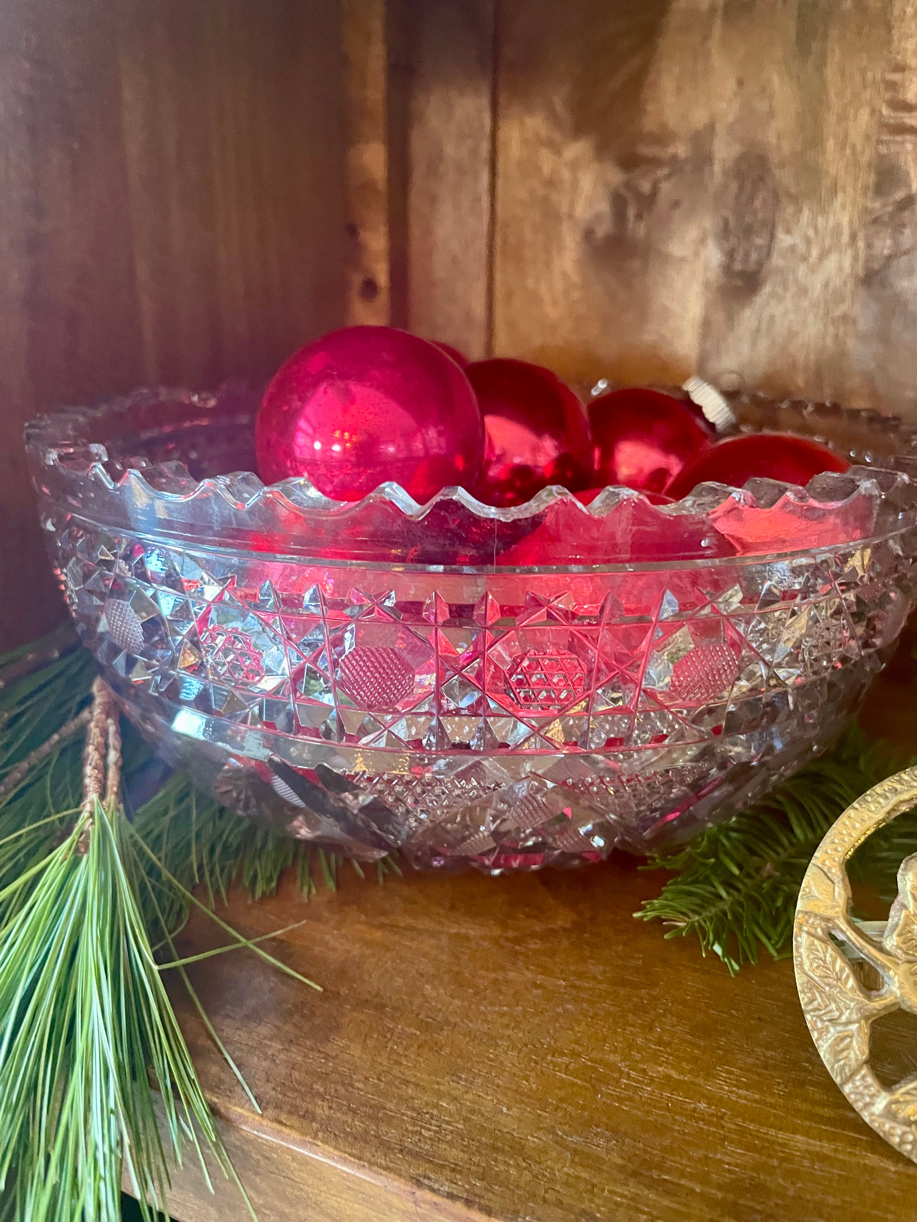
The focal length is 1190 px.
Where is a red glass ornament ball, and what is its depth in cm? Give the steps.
Location: (369, 417)
Opposite edges: (259, 412), (482, 424)
Apparent size = sqrt((482 - 259)^2 + (424 - 412)^2) = 223 px
Real size: about 5.8 cm
Distance = focal length * real size / apparent size = 1190 * 5.8 / 223 = 31.0 cm
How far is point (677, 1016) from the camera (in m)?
0.29
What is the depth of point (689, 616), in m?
0.28
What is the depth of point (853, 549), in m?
0.30
